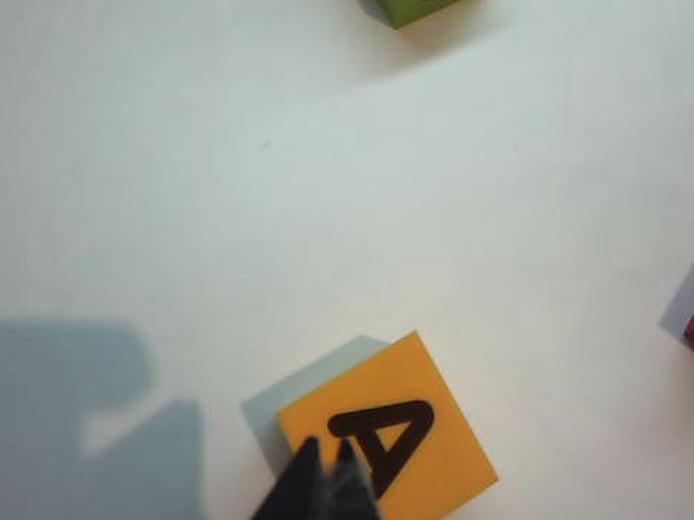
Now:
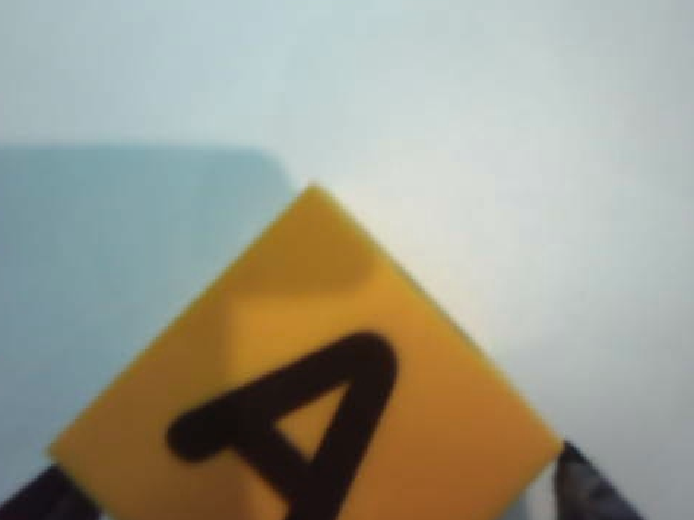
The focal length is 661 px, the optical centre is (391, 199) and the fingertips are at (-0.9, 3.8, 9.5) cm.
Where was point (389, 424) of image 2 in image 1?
[425, 445]
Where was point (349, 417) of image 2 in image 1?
[408, 437]
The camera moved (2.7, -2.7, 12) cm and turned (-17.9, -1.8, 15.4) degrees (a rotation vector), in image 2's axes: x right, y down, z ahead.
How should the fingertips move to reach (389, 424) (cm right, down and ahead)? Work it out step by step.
Same point in image 1: (425, 445)
Lens distortion: small
Corrected for the turn = (425, 445) rotated by (17.9, 1.8, -15.4) degrees = (477, 212)
Parallax in y = 212 - 424 = -212 px
Pixels from centre = 212 - 199 = 13 px
Depth = (focal length * move down - pixels from centre * move ahead) / parallax = (661 * (-2.7) - 13 * 12) / (-212) = (-1784.7 - 156) / (-212) = -1940.7 / (-212) = 9.2 cm
Right of the camera = (x - centre x) * depth / focal length = (389 - 391) * 9.2 / 661 = 0.0 cm
Down from the camera = (y - centre y) * depth / focal length = (424 - 199) * 9.2 / 661 = 3.1 cm
From the fingertips = (right, down, depth) - fingertips = (0.0, 3.1, 9.2) - (-0.9, 3.8, 9.5) = (0.9, -0.7, -0.3) cm
Is that point where the fingertips would close? yes
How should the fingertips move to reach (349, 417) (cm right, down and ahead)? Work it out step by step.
Same point in image 1: (408, 437)
Lens distortion: small
Corrected for the turn = (408, 437) rotated by (17.9, 1.8, -15.4) degrees = (460, 209)
Parallax in y = 209 - 417 = -208 px
Pixels from centre = 209 - 199 = 10 px
Depth = (focal length * move down - pixels from centre * move ahead) / parallax = (661 * (-2.7) - 10 * 12) / (-208) = (-1784.7 - 120) / (-208) = -1904.7 / (-208) = 9.2 cm
Right of the camera = (x - centre x) * depth / focal length = (349 - 391) * 9.2 / 661 = -0.6 cm
Down from the camera = (y - centre y) * depth / focal length = (417 - 199) * 9.2 / 661 = 3.0 cm
From the fingertips = (right, down, depth) - fingertips = (-0.6, 3.0, 9.2) - (-0.9, 3.8, 9.5) = (0.3, -0.8, -0.3) cm
Is that point where the fingertips would close? yes
